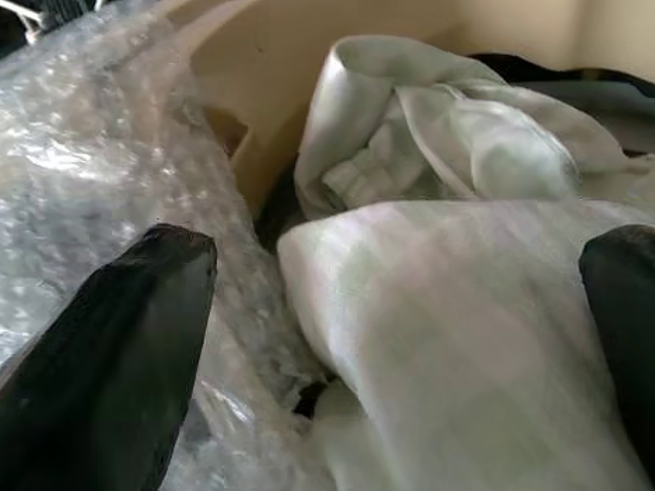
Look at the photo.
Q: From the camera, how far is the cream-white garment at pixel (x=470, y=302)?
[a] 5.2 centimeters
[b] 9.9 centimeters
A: [b]
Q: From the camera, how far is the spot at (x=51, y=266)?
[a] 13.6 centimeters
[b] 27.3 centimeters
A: [a]
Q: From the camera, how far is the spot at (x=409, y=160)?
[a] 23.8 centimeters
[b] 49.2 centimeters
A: [a]
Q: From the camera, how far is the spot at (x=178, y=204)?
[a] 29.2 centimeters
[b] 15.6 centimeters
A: [b]
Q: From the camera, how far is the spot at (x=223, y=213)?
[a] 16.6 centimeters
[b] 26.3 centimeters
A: [a]
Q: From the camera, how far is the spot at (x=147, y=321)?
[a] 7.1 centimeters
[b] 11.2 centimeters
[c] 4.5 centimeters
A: [a]
